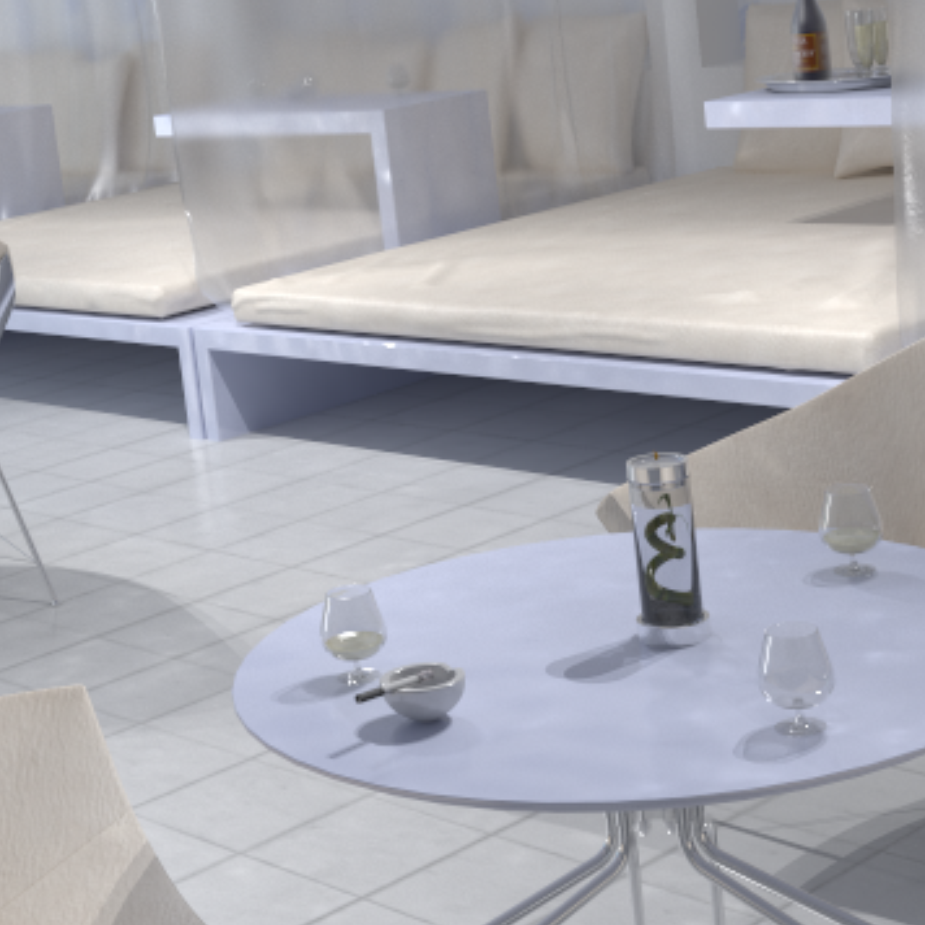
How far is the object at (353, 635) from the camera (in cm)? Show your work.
Opposite edges: (342, 585), (365, 685)
Real size ≈ 10.5 cm
Size in the image = √((365 − 342)² + (685 − 585)²) = 103 px
Focal length ≈ 2300 px
Distance from the camera = focal length × real size ÷ size in the image = 2300 × 10.5 ÷ 103 = 234.5 cm
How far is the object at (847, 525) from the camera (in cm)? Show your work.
Opposite edges: (853, 483), (853, 579)
Real size ≈ 10.4 cm
Size in the image = 579 − 483 = 96 px
Distance from the camera = focal length × real size ÷ size in the image = 2300 × 10.4 ÷ 96 = 249.2 cm
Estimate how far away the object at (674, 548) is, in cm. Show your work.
Opposite edges: (661, 451), (675, 646)
Real size ≈ 19.9 cm
Size in the image = √((675 − 661)² + (646 − 451)²) = 196 px
Distance from the camera = focal length × real size ÷ size in the image = 2300 × 19.9 ÷ 196 = 233.5 cm
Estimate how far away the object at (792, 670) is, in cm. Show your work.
Opposite edges: (797, 621), (797, 734)
Real size ≈ 10.1 cm
Size in the image = 734 − 621 = 113 px
Distance from the camera = focal length × real size ÷ size in the image = 2300 × 10.1 ÷ 113 = 205.6 cm
